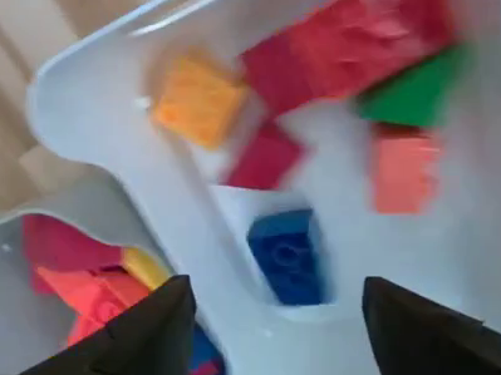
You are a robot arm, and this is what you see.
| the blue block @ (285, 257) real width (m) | 0.032 |
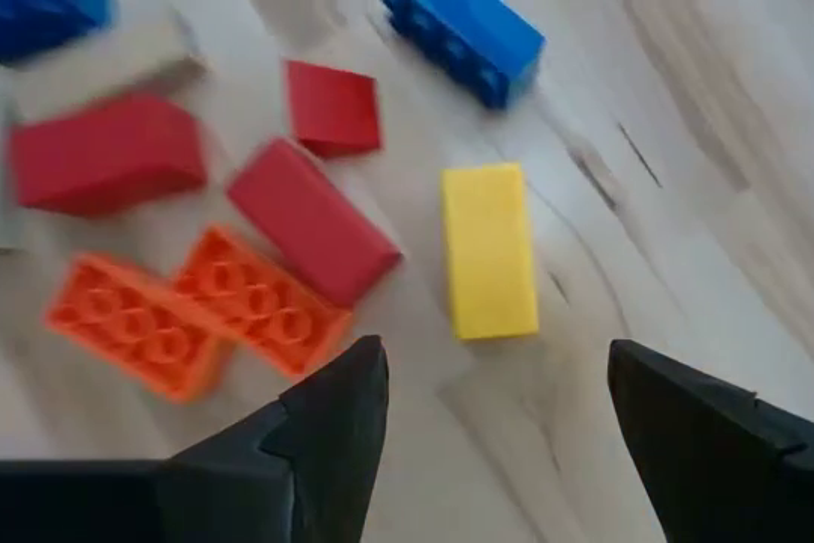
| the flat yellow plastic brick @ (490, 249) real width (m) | 0.031 |
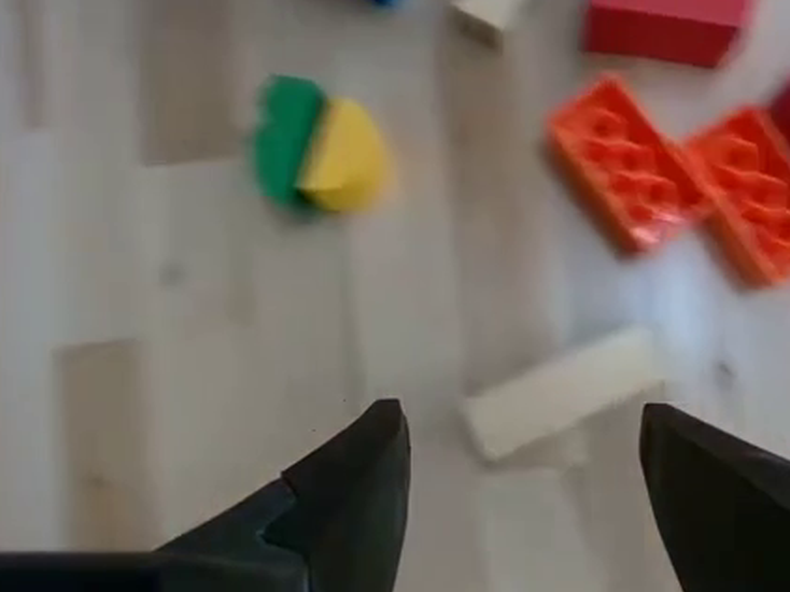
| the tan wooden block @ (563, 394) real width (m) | 0.027 |
